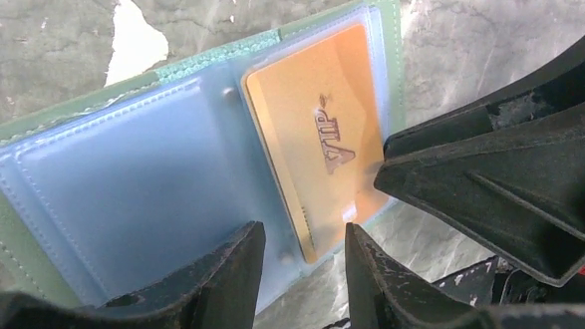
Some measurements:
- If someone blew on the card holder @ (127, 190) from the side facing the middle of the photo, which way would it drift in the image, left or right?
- Left
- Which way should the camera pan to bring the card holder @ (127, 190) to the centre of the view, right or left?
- Left
